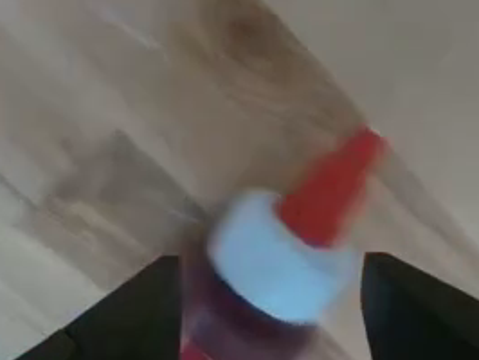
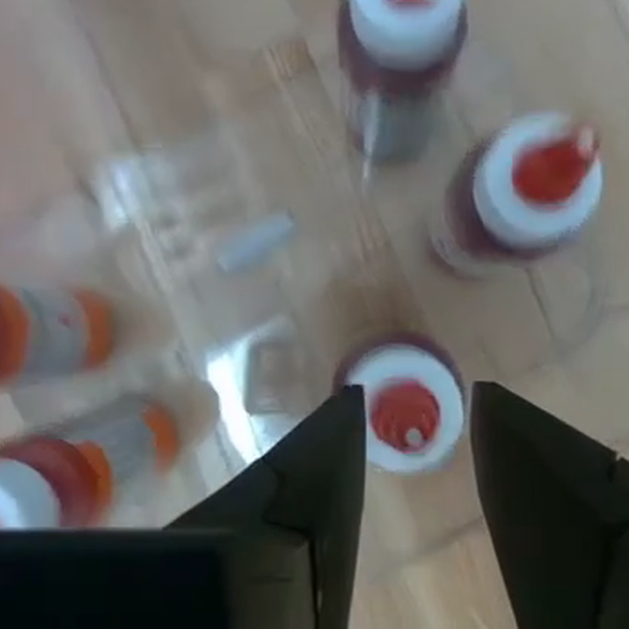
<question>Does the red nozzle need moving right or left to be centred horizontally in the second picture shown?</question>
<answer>left</answer>
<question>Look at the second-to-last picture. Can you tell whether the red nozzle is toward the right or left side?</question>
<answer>right</answer>
